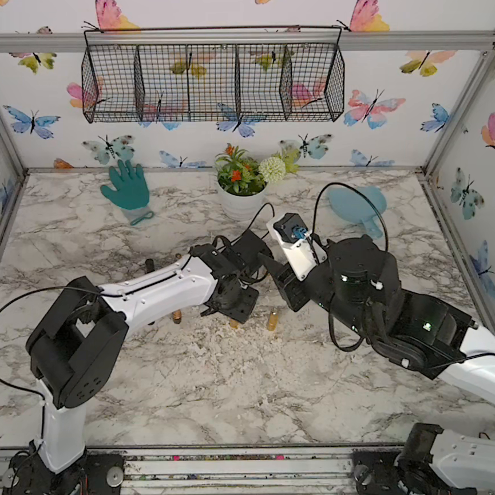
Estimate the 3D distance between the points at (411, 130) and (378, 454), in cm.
80.8
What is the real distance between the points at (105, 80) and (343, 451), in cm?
91.6
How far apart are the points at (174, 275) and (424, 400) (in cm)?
60.3
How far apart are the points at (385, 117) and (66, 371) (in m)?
1.011
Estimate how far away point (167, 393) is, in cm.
85.2
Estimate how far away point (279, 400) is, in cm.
84.2
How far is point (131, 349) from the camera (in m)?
0.902
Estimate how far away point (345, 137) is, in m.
1.175
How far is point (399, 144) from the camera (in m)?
1.206
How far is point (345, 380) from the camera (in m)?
0.864
